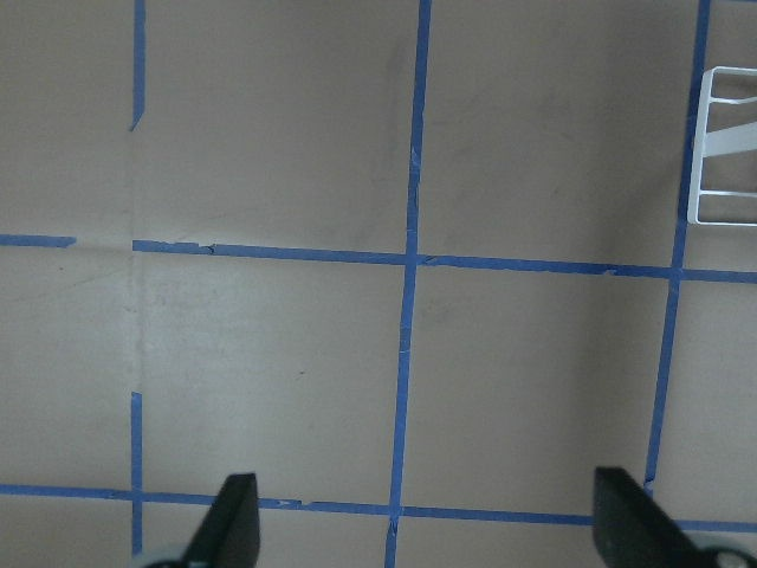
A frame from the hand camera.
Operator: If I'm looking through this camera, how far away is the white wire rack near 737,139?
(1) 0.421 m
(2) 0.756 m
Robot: 1
